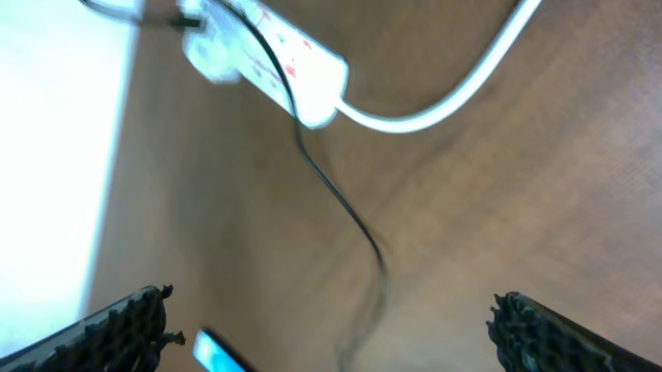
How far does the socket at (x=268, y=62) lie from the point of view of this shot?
~32.7 centimeters
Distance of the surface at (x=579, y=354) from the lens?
~6.2 centimeters
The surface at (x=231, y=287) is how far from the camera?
~47.1 centimeters
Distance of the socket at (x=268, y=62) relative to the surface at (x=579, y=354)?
~32.3 centimeters
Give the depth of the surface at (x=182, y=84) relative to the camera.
~43.1 centimeters
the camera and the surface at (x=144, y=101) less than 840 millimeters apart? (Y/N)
Y
